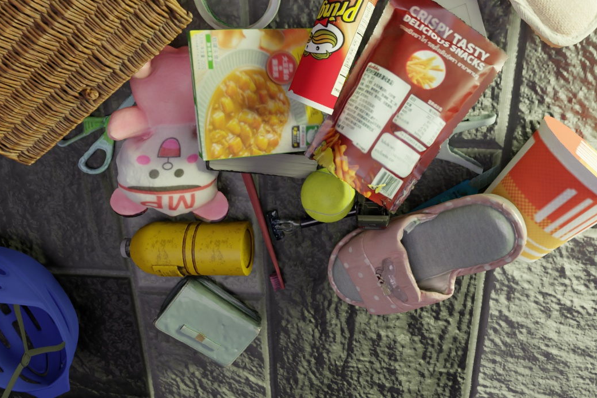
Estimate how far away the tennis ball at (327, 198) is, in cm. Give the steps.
Edges: (303, 183), (348, 213)
Actual span across the view: about 6.5 cm
Span in pixels = sqrt((348 - 303)^2 + (213 - 183)^2) = 54 px
Focal length: about 530 px
Depth = focal length * actual span / span in pixels = 530 * 6.5 / 54 = 63.8 cm
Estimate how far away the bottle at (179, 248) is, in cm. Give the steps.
Edges: (120, 248), (253, 248)
Actual span across the view: about 17.2 cm
Span in pixels = 253 - 120 = 133 px
Depth = focal length * actual span / span in pixels = 530 * 17.2 / 133 = 68.5 cm
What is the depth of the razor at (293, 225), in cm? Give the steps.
Edges: (271, 232), (356, 205)
Actual span across the view: about 11.3 cm
Span in pixels = sqrt((356 - 271)^2 + (232 - 205)^2) = 89 px
Depth = focal length * actual span / span in pixels = 530 * 11.3 / 89 = 67.3 cm
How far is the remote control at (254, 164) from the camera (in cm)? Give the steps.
Edges: (206, 165), (317, 165)
Actual span across the view: about 12.9 cm
Span in pixels = 317 - 206 = 111 px
Depth = focal length * actual span / span in pixels = 530 * 12.9 / 111 = 61.6 cm
